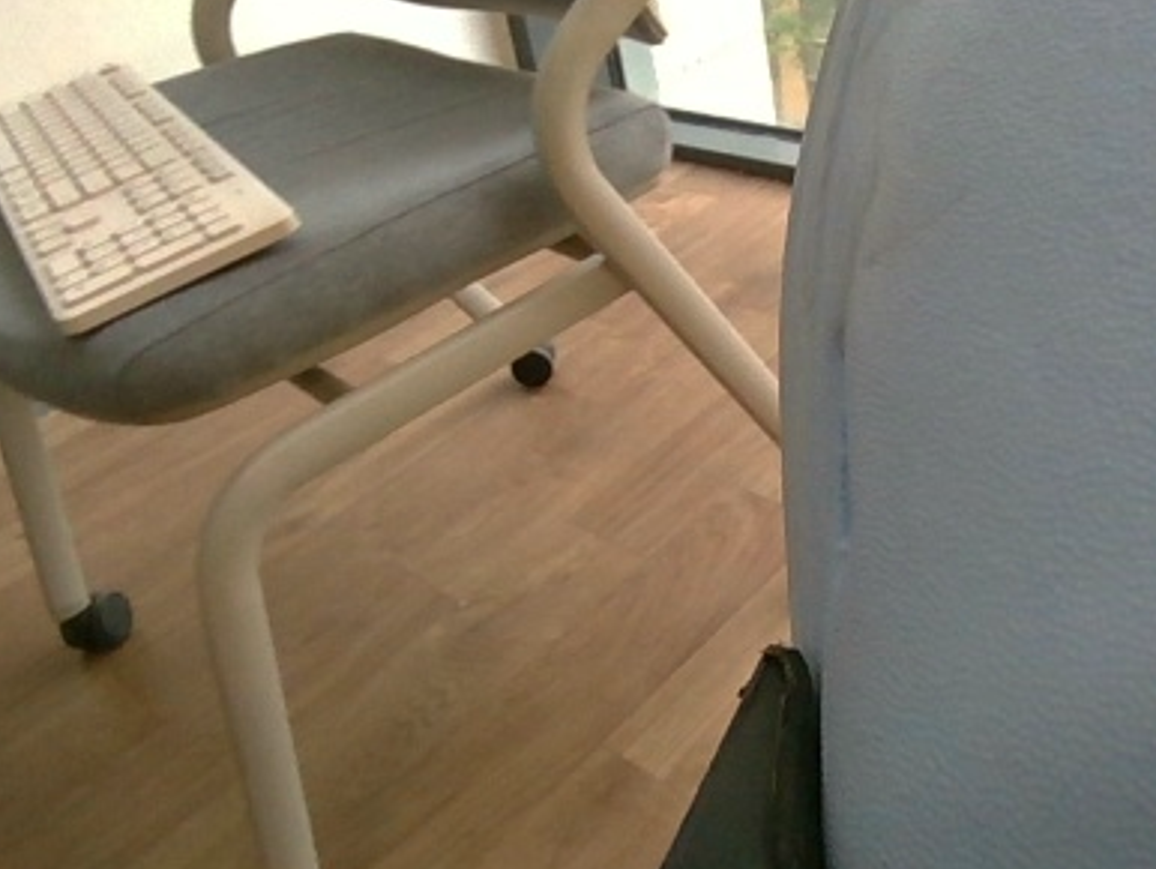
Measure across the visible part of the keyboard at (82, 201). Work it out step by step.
True size ~ 12.1 cm
Edge pixels: (14, 235), (210, 140)
Size in pixels = sqrt((210 - 14)**2 + (235 - 140)**2) = 218 px
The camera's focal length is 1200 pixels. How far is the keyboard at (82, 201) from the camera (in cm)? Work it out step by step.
Depth = focal length * true size / size in pixels = 1200 * 12.1 / 218 = 66.6 cm
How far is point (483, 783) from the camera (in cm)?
83.7
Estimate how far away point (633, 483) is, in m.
1.101
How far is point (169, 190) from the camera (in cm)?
66.3
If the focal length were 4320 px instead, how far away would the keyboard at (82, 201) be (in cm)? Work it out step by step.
Depth = focal length * true size / size in pixels = 4320 * 12.1 / 218 = 239.8 cm
